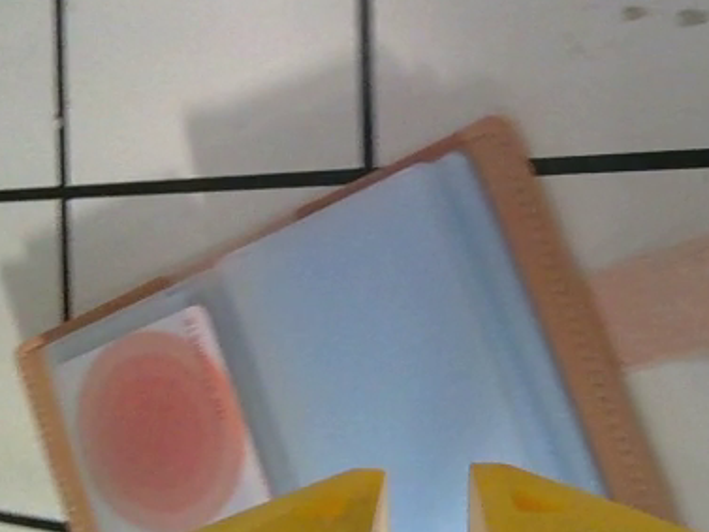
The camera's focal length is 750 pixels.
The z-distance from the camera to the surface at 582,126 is 6.2 inches.
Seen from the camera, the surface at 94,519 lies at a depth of 8.4 inches.
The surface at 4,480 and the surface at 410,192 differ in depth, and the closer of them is the surface at 410,192.
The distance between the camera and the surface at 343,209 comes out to 7.0 inches.
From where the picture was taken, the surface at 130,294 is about 8.4 inches away.
